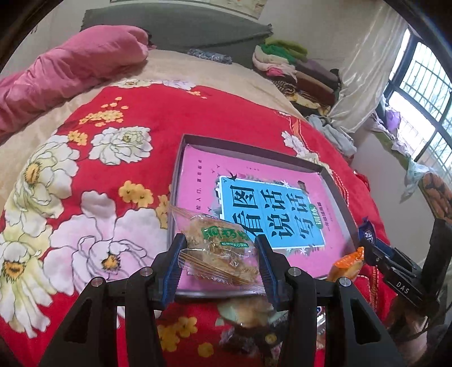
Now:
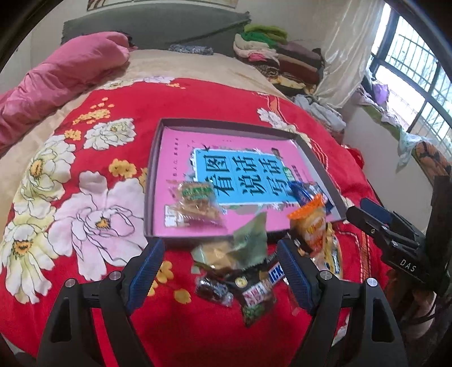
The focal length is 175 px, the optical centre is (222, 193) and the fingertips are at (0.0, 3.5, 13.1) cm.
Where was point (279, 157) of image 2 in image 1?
[305, 192]
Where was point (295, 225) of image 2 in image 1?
[335, 273]
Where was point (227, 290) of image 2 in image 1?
[254, 344]
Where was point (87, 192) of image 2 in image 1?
[90, 215]
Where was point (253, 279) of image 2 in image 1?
[280, 334]
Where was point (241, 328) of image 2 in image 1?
out of view
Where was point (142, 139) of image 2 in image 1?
[159, 156]
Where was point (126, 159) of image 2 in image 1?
[141, 183]
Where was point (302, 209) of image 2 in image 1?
[344, 260]
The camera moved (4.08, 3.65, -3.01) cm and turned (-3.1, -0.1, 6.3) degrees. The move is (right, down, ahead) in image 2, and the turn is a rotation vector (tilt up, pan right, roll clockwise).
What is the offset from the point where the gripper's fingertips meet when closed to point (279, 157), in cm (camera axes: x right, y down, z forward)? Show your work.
In image 1: (305, 192)
Lens distortion: too large to triangulate
Estimated depth ≈ 33.0 cm
Right of the camera ≈ 11.3 cm
Down from the camera ≈ -7.2 cm
Offset = (right, down, depth) - fingertips = (11.3, -7.2, 33.0) - (0.0, 3.5, 13.1) = (11.3, -10.7, 19.9) cm
Is that point where the fingertips would close? no
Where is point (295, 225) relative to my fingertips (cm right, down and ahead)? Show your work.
In image 1: (335, 273)
Lens distortion: too large to triangulate
Estimated depth ≈ 18.0 cm
Right of the camera ≈ 8.2 cm
Down from the camera ≈ 3.6 cm
Offset = (right, down, depth) - fingertips = (8.2, 3.6, 18.0) - (0.0, 3.5, 13.1) = (8.2, 0.1, 4.9) cm
Is that point where the fingertips would close? no
